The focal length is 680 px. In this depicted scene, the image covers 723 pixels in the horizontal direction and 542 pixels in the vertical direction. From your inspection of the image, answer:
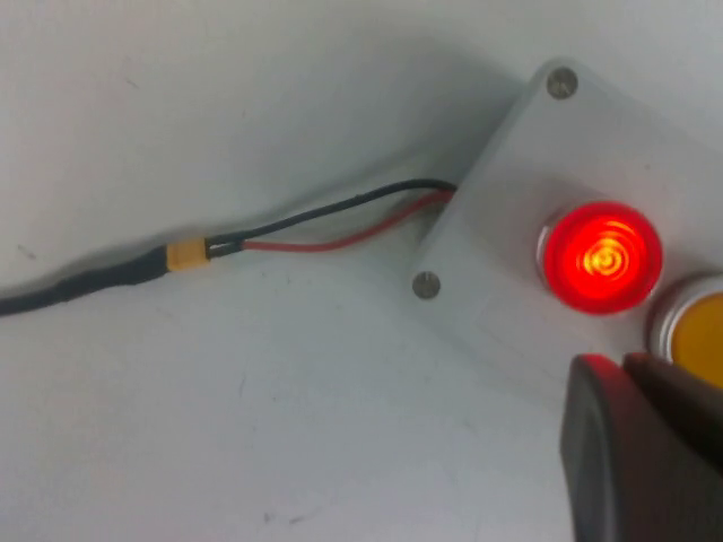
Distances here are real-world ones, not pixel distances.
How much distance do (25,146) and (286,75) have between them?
0.352 ft

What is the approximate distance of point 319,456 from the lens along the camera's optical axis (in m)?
0.264

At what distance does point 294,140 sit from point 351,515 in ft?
0.476

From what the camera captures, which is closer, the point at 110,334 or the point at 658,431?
the point at 658,431

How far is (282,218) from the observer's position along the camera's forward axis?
0.255 metres

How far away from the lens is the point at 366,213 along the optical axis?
0.250 metres

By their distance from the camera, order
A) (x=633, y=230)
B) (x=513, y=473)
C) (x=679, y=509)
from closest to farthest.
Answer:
(x=679, y=509)
(x=633, y=230)
(x=513, y=473)

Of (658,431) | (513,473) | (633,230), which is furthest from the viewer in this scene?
(513,473)

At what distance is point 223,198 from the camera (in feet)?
0.847

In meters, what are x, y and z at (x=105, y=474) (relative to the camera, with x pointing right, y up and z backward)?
(-0.100, -0.080, -0.280)

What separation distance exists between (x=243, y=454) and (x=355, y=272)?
8.5 cm

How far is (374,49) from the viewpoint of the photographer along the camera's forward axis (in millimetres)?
243

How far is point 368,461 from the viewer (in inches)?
10.30

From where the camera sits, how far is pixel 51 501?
11.25 inches

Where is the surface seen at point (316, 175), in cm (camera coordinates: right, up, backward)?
(-1.3, 3.8, -25.1)

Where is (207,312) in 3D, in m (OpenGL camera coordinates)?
(-0.056, -0.013, -0.265)

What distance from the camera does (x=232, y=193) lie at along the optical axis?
25.7cm

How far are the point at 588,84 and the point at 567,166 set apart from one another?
0.068 ft

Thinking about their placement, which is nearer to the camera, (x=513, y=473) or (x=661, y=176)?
(x=661, y=176)

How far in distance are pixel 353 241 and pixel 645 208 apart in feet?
0.360

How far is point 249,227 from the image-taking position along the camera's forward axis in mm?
258

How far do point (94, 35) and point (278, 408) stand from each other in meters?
0.157

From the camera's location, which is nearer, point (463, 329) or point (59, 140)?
point (463, 329)
